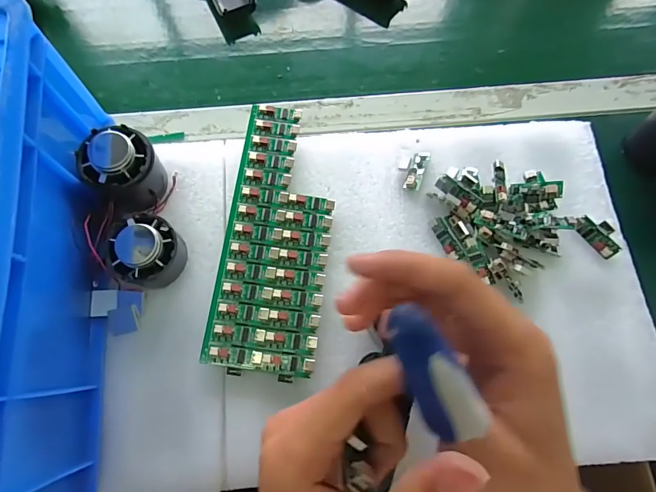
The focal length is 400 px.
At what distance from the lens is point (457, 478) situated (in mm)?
130

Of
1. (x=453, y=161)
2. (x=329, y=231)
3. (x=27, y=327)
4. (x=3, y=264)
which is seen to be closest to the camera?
(x=3, y=264)

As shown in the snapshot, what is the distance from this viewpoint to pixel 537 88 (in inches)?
16.56

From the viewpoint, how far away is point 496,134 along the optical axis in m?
0.364

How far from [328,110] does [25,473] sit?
365 millimetres

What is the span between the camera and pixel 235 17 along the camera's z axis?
1.429 ft

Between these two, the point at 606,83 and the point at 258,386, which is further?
the point at 606,83

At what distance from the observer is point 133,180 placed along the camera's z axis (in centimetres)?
28.9

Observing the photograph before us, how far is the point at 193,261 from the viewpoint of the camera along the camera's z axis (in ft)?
1.048

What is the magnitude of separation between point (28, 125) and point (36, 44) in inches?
2.58

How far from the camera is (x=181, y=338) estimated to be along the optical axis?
30.3 cm

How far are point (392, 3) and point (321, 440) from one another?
1.602 feet

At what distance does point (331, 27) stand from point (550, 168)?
0.278m

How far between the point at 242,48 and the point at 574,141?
346mm

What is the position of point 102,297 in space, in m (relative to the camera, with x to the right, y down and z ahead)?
(-0.181, 0.041, 0.310)

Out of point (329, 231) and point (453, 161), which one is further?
point (453, 161)

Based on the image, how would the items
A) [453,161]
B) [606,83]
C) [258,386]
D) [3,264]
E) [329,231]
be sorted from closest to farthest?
[3,264] → [258,386] → [329,231] → [453,161] → [606,83]

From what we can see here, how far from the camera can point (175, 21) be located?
442 millimetres

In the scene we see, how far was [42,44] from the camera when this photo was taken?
0.259 metres

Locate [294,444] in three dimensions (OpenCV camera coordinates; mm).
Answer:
(-14, 81, 161)

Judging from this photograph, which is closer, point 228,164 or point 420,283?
point 420,283

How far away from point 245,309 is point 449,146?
0.228 meters

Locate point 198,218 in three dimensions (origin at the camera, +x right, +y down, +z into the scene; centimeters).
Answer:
(-11.1, -2.4, 33.2)
